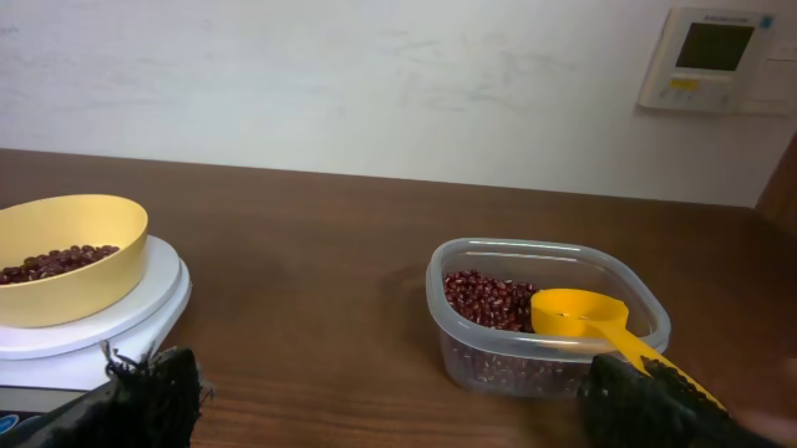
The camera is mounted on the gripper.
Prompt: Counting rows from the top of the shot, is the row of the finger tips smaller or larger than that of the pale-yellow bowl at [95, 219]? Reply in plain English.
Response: The row number is larger for the finger tips.

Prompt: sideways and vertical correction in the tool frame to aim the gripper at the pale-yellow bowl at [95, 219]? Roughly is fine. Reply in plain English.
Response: Shift 25 centimeters left and 6 centimeters down.

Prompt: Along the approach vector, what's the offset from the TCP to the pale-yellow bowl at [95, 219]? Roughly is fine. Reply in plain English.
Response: Roughly 23 centimeters ahead of the tips.

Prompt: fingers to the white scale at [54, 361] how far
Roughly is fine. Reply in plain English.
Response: approx 29 centimeters

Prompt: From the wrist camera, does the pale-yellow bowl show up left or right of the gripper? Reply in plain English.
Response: Hmm, left.

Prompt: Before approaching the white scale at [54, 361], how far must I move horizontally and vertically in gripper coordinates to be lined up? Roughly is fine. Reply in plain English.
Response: It's 22 centimeters left and 12 centimeters down.

